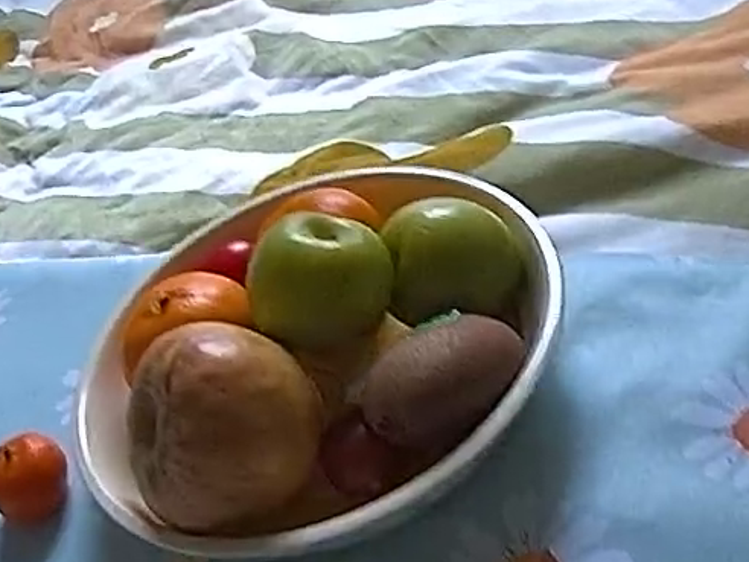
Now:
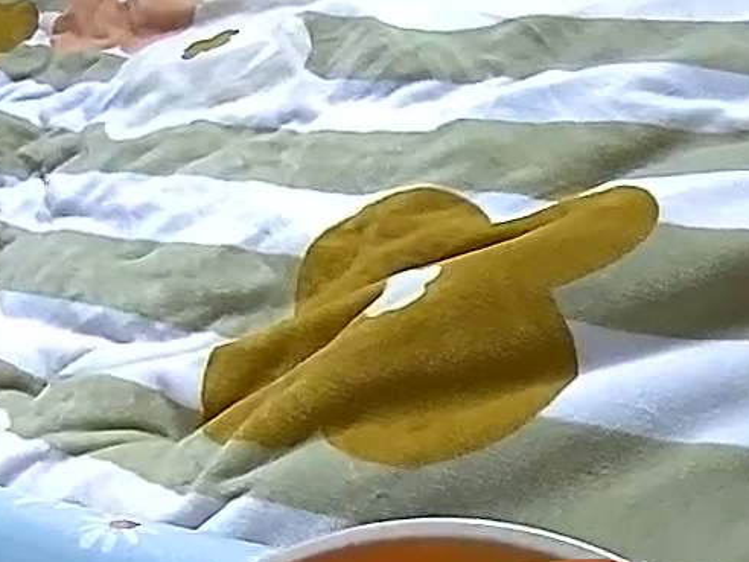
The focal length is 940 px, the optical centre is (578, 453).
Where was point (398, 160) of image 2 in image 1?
[323, 128]
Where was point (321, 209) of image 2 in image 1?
[264, 163]
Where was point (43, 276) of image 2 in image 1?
[36, 227]
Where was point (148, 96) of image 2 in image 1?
[120, 98]
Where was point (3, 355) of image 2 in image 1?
hidden
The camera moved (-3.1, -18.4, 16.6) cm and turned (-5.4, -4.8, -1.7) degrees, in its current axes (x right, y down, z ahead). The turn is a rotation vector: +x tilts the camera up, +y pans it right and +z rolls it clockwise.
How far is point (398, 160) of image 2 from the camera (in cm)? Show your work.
Same point in image 1: (323, 128)
Lens distortion: too large to triangulate
Depth ≈ 66.9 cm
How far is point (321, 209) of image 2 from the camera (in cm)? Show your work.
Same point in image 1: (264, 163)
Lens distortion: too large to triangulate
Depth ≈ 65.8 cm
